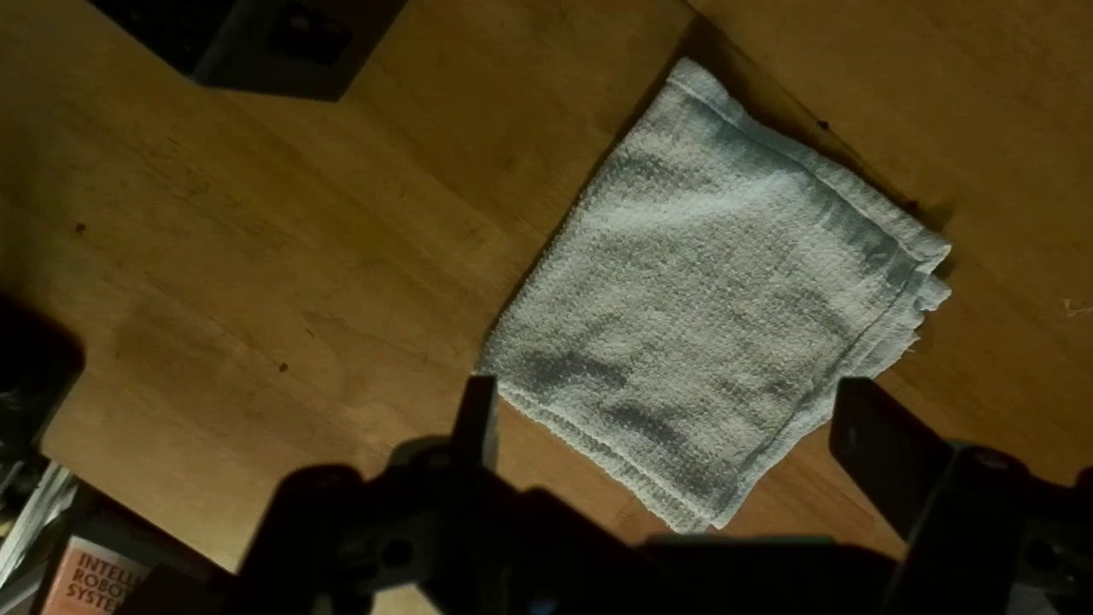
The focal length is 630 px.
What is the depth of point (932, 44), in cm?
32.3
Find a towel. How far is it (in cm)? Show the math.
Pixel: (709, 282)
Edges: (599, 467), (827, 159)
Apparent size = sqrt((827 - 599)^2 + (467 - 159)^2) = 383 px
Real size ≈ 22.1 cm
Depth = focal length * real size / apparent size = 630 * 22.1 / 383 = 36.4 cm
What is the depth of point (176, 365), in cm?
38.8
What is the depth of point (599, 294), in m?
0.360
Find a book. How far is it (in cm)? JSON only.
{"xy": [95, 576], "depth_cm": 79.0}
